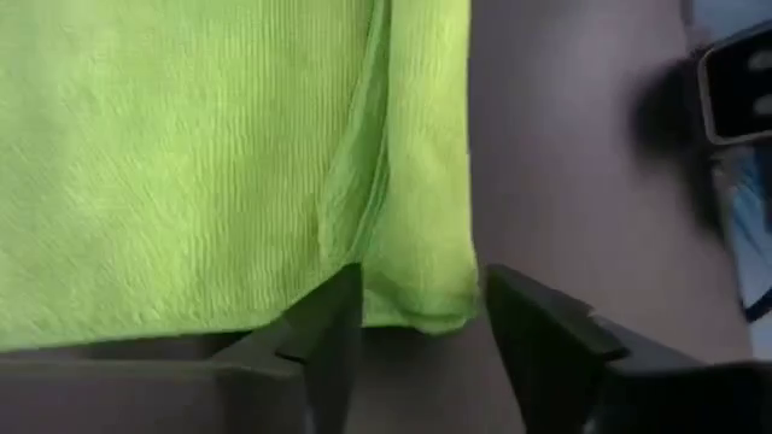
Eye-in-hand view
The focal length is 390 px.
For the TCP to aim directly at the towel at (181,169), the required in-plane correction is 68 mm left and 32 mm up.
The forward distance from the fingertips along the tool axis to the towel at (181,169) is 10 mm.
